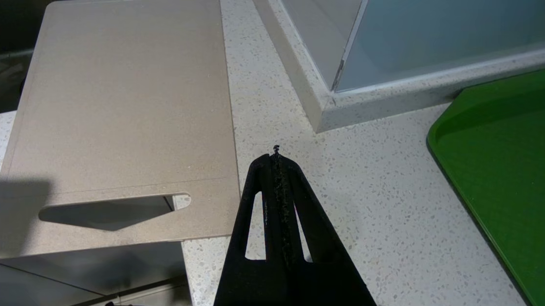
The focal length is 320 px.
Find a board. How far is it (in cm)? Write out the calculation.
Position in the image: (125, 112)
Opposite edges: (11, 132), (230, 110)
Size in the image = √((230 − 11)² + (132 − 110)²) = 220 px
Actual size ≈ 26.2 cm
Depth = focal length × actual size ÷ size in the image = 320 × 26.2 ÷ 220 = 38.1 cm
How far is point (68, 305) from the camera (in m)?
0.95
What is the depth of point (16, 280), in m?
0.63
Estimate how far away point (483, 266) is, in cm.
27.3
